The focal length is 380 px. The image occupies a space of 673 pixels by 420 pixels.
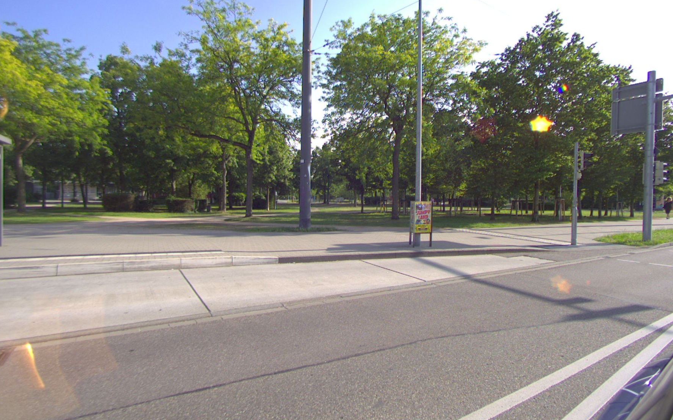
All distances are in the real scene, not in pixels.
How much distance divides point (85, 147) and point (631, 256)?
41065 millimetres

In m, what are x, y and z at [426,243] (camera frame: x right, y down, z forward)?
(2.66, 0.96, 11.12)

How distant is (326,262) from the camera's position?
831 centimetres

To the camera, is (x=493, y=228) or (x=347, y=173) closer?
(x=493, y=228)

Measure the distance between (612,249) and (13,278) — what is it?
15259mm

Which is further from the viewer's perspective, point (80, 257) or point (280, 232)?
point (280, 232)

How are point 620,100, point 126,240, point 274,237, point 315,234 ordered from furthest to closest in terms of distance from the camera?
point 620,100, point 315,234, point 274,237, point 126,240

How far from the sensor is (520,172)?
21913mm

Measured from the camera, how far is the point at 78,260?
683cm

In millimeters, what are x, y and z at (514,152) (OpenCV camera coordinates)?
(11354, -3534, 24071)

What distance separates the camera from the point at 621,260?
10038 millimetres

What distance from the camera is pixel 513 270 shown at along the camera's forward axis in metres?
8.30

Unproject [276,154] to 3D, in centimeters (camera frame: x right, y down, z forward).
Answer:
(-639, -567, 3984)

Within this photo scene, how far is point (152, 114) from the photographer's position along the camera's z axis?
2177 centimetres

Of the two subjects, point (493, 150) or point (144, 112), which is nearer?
point (144, 112)

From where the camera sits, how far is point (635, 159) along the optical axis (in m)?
31.8

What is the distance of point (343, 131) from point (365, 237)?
1046cm

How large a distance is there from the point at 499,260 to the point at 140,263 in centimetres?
816

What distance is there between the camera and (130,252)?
7.90 meters

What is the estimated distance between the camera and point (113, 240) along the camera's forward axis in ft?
33.7

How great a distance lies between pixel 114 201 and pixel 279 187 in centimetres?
1989

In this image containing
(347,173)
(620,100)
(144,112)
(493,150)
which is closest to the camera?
(620,100)

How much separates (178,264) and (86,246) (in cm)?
316
